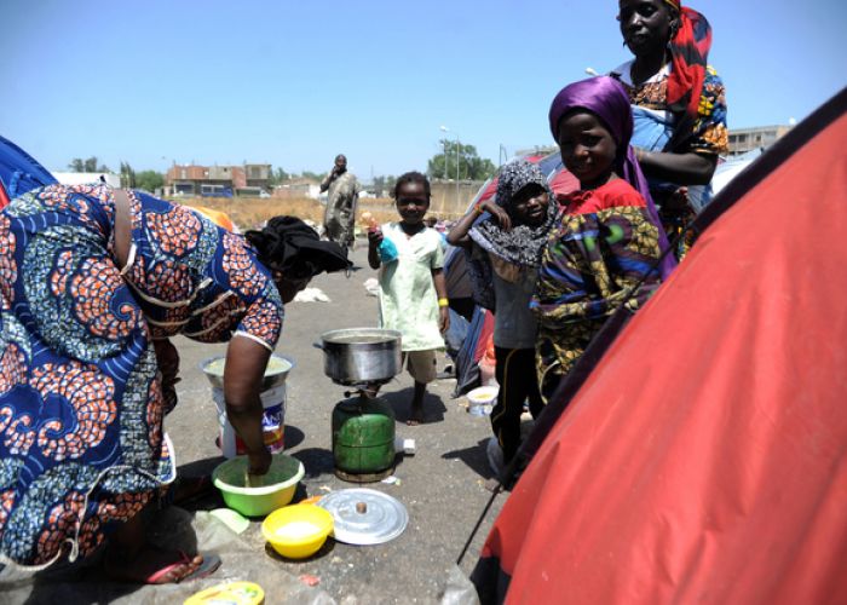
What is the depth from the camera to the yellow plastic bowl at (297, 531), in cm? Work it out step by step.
Edge pixels: (261, 531), (333, 531)
Physical span across the line of sight ~ 32.0 cm
Apparent span = 333 - 261 = 72 px
Focal length ~ 590 px
Depth = focal length * physical span / apparent span = 590 * 32.0 / 72 = 262.2 cm
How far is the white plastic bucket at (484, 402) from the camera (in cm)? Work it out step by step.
Edge pixels: (465, 396), (497, 396)
Physical span across the line of sight ~ 24.0 cm
Apparent span = 497 - 465 = 32 px
Depth = focal length * physical span / apparent span = 590 * 24.0 / 32 = 442.5 cm
